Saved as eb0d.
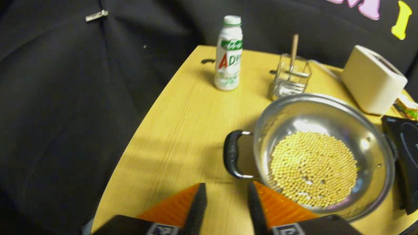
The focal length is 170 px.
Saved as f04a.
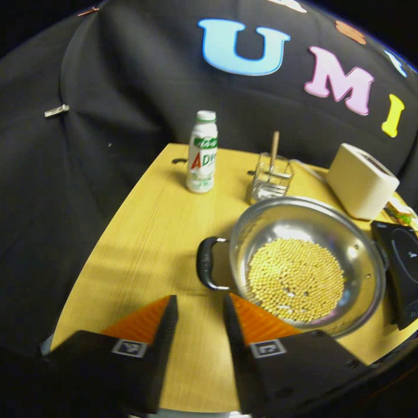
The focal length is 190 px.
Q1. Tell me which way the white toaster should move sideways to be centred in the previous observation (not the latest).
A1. left

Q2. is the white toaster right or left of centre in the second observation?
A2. right

